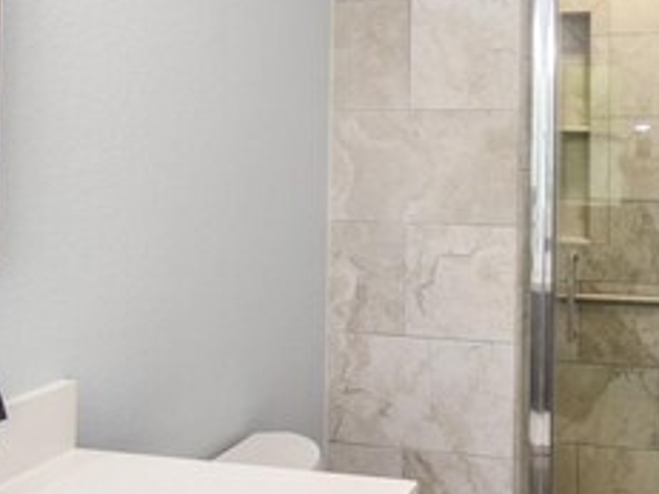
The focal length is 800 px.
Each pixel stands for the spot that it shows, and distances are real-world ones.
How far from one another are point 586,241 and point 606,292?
0.18 meters

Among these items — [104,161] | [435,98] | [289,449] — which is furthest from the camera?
[435,98]

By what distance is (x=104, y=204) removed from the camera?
53.6 inches

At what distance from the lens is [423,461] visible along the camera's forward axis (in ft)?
7.11

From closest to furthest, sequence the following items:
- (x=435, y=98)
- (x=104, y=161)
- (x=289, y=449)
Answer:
(x=104, y=161), (x=289, y=449), (x=435, y=98)

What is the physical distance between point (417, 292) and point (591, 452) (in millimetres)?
769

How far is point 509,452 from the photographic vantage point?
2076 mm

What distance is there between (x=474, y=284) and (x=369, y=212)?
343mm

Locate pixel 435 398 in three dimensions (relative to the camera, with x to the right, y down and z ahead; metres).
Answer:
(0.29, 0.39, 2.14)

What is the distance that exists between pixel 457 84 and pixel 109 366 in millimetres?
1106

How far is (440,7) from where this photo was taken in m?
2.02

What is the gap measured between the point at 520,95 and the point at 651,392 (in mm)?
1019

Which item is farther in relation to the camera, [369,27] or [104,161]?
[369,27]

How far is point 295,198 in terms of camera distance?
2012 millimetres

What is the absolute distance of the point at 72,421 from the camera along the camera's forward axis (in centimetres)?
129

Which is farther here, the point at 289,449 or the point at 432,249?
the point at 432,249

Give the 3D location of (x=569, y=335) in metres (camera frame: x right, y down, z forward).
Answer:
(0.68, 0.24, 2.20)

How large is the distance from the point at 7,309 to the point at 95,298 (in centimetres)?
18

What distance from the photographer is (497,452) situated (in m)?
2.09

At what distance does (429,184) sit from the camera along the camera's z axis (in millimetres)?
2085

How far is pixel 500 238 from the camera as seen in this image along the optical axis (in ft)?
6.65

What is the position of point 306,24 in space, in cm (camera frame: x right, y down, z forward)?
(-5, -57, 200)
